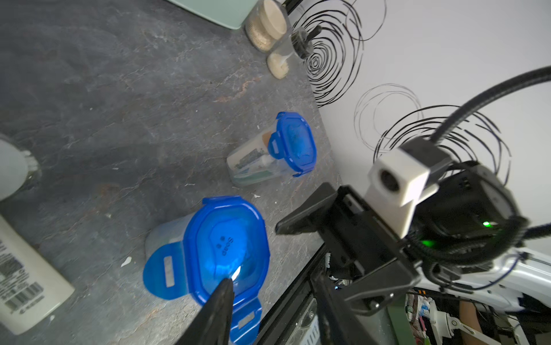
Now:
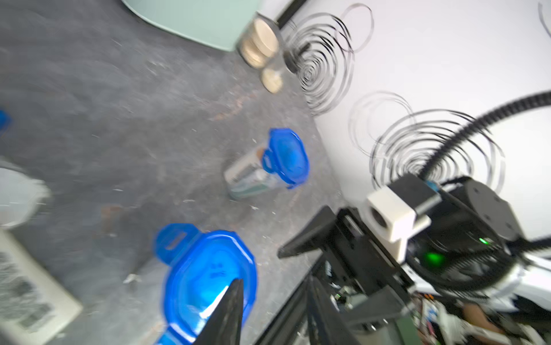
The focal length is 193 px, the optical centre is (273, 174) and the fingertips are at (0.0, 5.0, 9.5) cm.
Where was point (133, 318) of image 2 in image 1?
[129, 302]
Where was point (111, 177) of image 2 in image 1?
[108, 154]
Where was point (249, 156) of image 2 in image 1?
[254, 141]
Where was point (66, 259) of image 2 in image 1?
[58, 238]
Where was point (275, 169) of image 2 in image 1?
[282, 154]
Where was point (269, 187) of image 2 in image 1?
[274, 174]
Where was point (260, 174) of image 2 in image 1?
[265, 160]
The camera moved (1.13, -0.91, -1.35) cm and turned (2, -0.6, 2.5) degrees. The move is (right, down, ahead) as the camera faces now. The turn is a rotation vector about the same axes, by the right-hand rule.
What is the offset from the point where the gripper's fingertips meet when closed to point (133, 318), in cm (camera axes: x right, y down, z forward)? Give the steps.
Same point in image 1: (129, 302)
Lens distortion: small
Without the rotation = (129, 302) rotated by (-2, 0.6, -2.5) degrees = (135, 317)
Shift in x = 135 - 133 = 2 px, too small to triangulate
Depth by eye ≈ 22.7 cm
Right of the camera ≈ -16.6 cm
Down from the camera ≈ 15.9 cm
Offset = (right, down, depth) - fingertips = (-16.6, 15.9, 22.7) - (0.0, 5.0, 9.5) = (-16.6, 10.9, 13.2) cm
Between the fingers? no
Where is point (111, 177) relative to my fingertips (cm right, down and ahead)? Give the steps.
Same point in image 1: (108, 154)
Lens distortion: small
Without the rotation = (108, 154) rotated by (-2, 0.6, -2.5) degrees = (111, 168)
Shift in y = 168 - 177 = -9 px, too small to triangulate
Depth by eye ≈ 25.1 cm
Right of the camera = (x - centre x) × depth / focal length = (111 - 273) × 25.1 / 193 = -21.1 cm
Down from the camera = (y - centre y) × depth / focal length = (177 - 174) × 25.1 / 193 = 0.4 cm
Offset = (right, down, depth) - fingertips = (-21.1, 0.4, 25.1) - (0.0, 5.0, 9.5) = (-21.1, -4.6, 15.6) cm
Between the fingers? no
